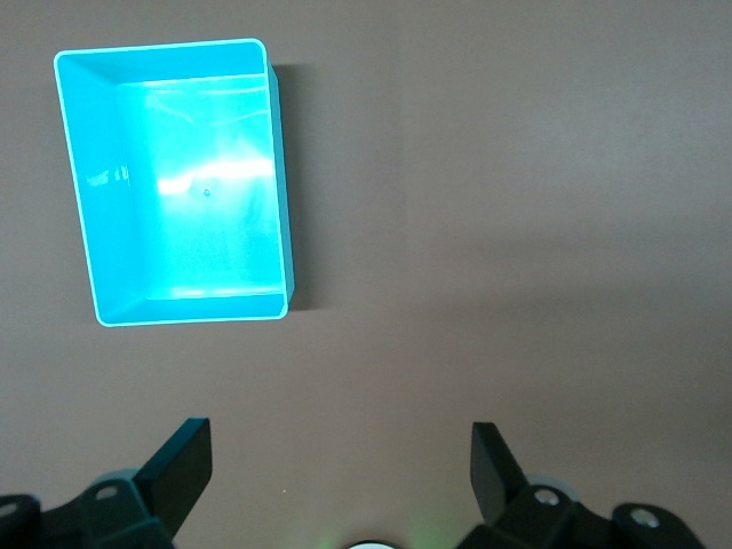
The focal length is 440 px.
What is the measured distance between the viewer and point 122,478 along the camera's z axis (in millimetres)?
110

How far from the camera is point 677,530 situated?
0.307 feet

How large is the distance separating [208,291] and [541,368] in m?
0.50

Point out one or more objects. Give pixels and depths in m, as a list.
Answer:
- turquoise bin [87, 193]: 0.541 m

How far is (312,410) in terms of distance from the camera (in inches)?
26.50

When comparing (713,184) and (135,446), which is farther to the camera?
(135,446)

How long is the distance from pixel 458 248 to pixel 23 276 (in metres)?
0.63

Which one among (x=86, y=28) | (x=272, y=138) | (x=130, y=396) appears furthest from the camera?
(x=130, y=396)

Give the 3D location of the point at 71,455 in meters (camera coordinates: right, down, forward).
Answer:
(-0.469, 0.278, 0.691)

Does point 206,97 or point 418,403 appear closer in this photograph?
point 206,97

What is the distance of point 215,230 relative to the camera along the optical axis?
62.5 cm

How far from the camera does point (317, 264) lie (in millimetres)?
632

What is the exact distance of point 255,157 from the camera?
606 millimetres

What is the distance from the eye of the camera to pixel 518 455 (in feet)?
2.24

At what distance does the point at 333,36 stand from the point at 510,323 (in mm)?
463

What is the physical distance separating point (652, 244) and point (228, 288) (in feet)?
2.00

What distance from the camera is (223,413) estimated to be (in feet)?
2.22

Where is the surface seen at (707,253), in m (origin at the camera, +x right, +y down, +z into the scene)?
(0.480, -0.037, 0.624)
